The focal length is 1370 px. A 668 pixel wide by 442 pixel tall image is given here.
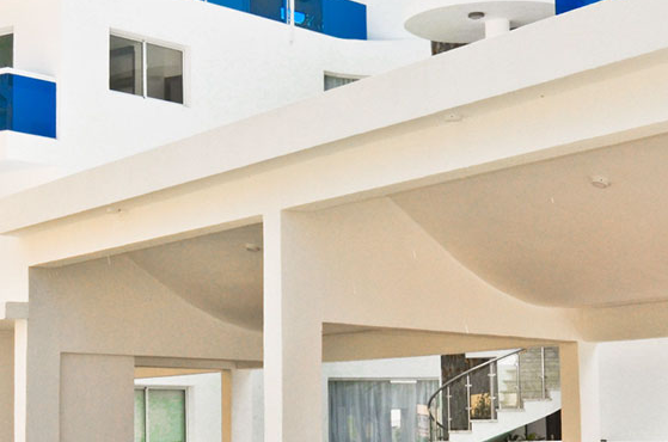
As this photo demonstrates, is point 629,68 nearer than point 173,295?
Yes

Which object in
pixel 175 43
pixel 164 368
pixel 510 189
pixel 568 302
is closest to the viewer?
pixel 510 189

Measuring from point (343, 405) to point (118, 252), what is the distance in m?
15.1

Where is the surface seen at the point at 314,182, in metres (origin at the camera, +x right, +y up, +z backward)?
(-0.15, 0.30, -10.63)

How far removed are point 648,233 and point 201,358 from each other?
721 centimetres

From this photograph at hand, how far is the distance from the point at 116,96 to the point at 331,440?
968 centimetres

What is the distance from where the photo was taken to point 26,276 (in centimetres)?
1464

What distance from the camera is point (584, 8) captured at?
328 inches

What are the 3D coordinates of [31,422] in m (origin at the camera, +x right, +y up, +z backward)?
(-3.20, -2.13, -14.41)

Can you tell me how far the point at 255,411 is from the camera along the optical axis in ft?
87.4

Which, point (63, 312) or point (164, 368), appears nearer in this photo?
point (63, 312)

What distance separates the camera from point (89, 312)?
49.6 ft

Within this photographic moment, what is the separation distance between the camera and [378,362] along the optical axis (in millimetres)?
28270

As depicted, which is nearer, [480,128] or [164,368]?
[480,128]

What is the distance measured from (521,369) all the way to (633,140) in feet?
40.8

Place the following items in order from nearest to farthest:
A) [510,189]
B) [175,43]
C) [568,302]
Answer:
[510,189]
[568,302]
[175,43]

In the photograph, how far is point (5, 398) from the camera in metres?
16.1

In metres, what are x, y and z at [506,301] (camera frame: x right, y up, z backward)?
(1.68, -0.79, -13.42)

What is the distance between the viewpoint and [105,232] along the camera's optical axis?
43.3ft

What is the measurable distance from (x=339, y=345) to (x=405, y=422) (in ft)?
37.6

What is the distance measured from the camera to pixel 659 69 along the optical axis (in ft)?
26.5

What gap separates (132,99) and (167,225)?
955 centimetres

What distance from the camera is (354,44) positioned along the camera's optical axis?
24.5 m
